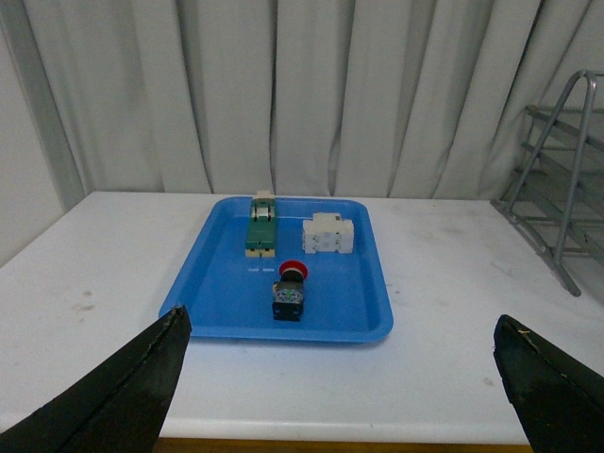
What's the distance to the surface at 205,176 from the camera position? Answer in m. 0.725
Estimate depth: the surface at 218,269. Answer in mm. 550
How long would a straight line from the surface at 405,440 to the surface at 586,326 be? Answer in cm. 29.1
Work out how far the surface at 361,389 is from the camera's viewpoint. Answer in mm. 383
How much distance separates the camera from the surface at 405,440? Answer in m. 0.344
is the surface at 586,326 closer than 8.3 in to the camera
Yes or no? no
